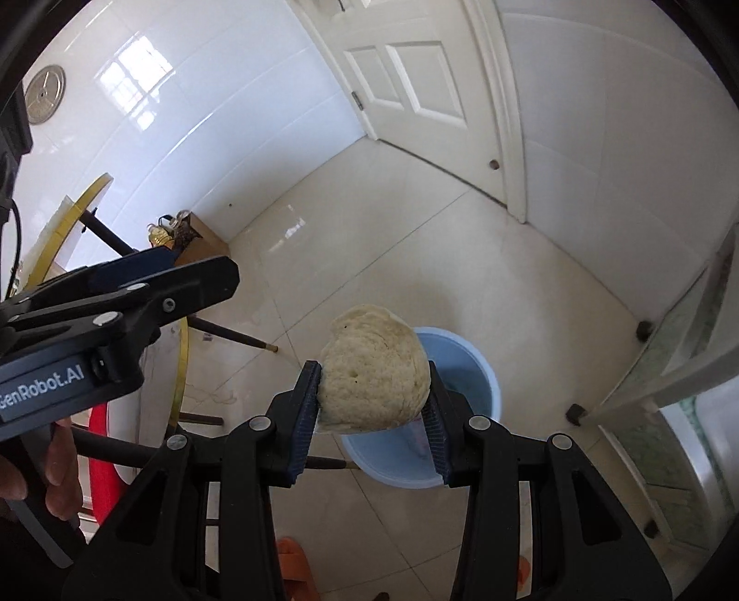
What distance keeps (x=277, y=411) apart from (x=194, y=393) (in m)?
1.154

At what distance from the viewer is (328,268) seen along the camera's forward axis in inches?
38.03

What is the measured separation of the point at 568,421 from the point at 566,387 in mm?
78

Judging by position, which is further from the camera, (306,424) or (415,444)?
(415,444)

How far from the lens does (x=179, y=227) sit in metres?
1.067

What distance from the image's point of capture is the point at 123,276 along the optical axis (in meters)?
0.125

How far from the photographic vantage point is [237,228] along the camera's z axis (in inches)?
53.63

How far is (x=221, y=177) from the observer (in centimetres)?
115.1

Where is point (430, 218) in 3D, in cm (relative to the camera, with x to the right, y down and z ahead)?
(20.6, -25.3, 89.2)

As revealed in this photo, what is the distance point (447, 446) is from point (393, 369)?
0.034 meters

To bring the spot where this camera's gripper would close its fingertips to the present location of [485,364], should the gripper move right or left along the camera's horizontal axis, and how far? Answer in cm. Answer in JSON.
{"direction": "right", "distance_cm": 16.8}

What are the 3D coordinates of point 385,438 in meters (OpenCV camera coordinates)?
(0.036, 0.284, 0.527)

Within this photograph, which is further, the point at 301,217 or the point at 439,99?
the point at 301,217

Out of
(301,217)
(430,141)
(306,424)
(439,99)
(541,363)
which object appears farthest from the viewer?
(301,217)

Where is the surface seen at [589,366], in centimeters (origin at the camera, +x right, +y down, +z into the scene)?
(51.0, 16.1, 49.7)

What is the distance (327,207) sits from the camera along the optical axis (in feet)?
3.758

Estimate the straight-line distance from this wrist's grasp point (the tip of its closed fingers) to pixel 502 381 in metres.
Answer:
0.567

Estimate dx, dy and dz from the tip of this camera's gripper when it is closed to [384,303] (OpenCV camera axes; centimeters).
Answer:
(4.7, -1.7, 68.0)

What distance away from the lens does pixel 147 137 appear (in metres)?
0.826

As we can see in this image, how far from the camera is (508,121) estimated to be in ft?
1.610

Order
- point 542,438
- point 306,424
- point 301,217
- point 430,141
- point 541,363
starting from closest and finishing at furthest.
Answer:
point 306,424 → point 542,438 → point 541,363 → point 430,141 → point 301,217

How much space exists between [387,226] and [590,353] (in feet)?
2.405

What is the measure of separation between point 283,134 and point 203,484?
4.675ft

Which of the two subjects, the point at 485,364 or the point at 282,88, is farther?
the point at 282,88

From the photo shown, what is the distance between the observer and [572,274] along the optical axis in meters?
0.612

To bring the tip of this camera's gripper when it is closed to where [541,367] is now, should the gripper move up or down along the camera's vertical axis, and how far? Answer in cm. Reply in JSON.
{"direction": "down", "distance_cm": 12.5}
